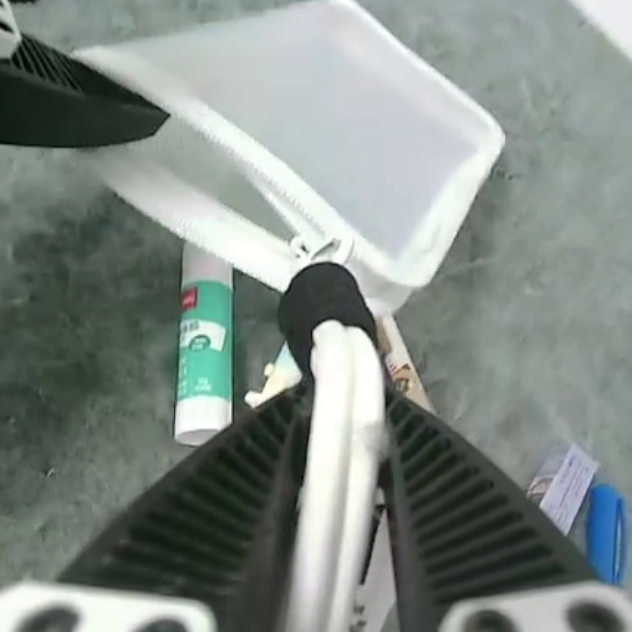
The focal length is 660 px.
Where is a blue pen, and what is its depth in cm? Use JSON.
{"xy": [603, 528], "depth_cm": 27.7}
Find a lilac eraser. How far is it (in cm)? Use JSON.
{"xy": [562, 478], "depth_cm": 28.8}
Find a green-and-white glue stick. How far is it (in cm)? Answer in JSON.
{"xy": [204, 345], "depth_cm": 25.5}
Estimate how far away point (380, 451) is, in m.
0.117
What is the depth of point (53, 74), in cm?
18.0
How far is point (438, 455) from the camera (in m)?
0.107
